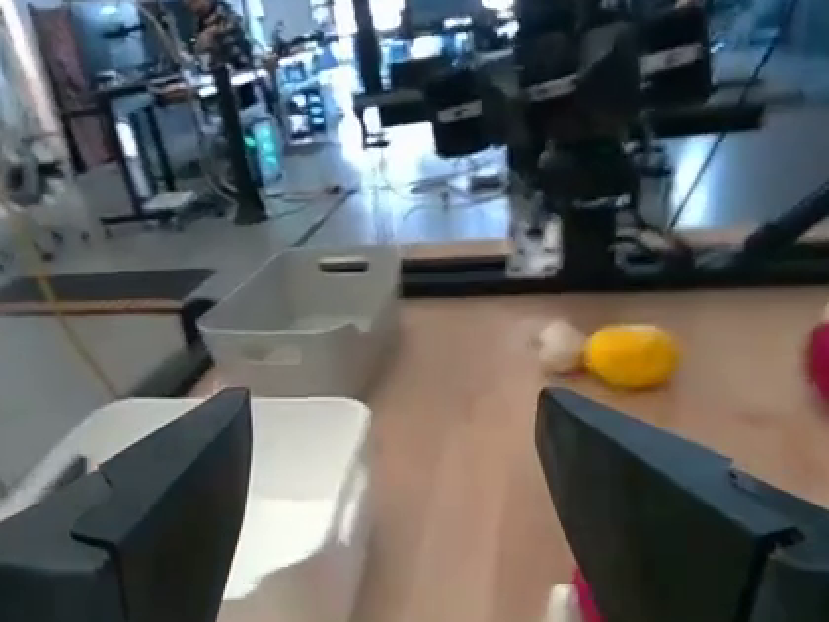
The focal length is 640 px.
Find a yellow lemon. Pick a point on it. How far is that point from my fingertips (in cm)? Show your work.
Where the fingertips would meet: pixel (403, 426), depth ≈ 11.0 cm
Yellow lemon: pixel (630, 350), depth ≈ 47.8 cm
Ahead = object depth − fingertip depth = 47.8 − 11.0 = 36.8 cm
Right of the fingertips ≈ 20.4 cm
Down from the fingertips ≈ 0.8 cm
Distance = √(ahead² + right² + down²) = √(36.8² + 20.4² + 0.8²) = 42.1 cm
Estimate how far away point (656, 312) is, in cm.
59.4
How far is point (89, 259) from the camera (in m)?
4.009
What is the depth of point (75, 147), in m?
4.547
